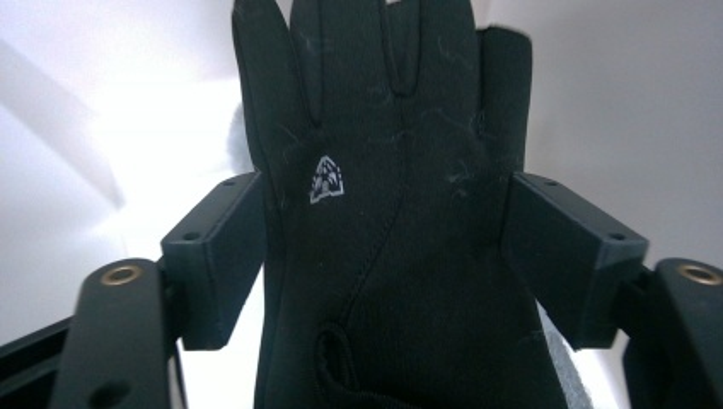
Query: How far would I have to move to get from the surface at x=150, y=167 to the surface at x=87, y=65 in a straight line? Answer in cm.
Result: 7.9 cm
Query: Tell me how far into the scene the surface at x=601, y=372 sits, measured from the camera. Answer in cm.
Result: About 19.0 cm from the camera.
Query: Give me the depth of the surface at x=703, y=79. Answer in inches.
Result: About 9.3 in from the camera.
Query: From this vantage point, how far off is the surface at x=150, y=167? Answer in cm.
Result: Its depth is about 20.4 cm.
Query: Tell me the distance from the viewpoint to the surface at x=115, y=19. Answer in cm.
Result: The depth is 22.5 cm.
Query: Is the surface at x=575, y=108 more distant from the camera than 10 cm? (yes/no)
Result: yes
